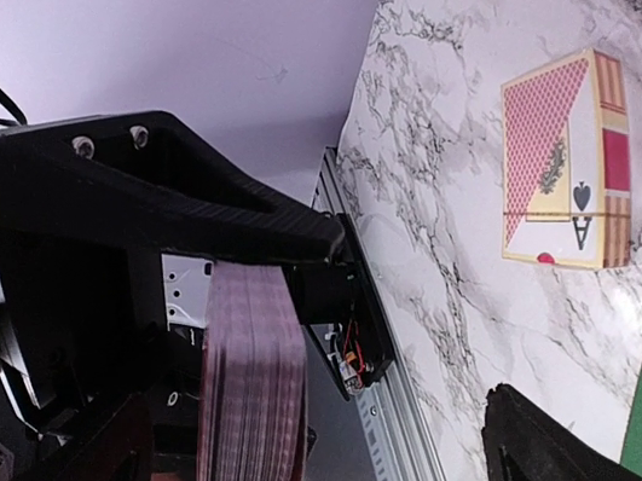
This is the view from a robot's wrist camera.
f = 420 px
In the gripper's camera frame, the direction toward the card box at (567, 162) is up.
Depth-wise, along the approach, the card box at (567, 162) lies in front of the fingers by 8 centimetres.
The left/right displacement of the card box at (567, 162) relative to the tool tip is 11 centimetres right.
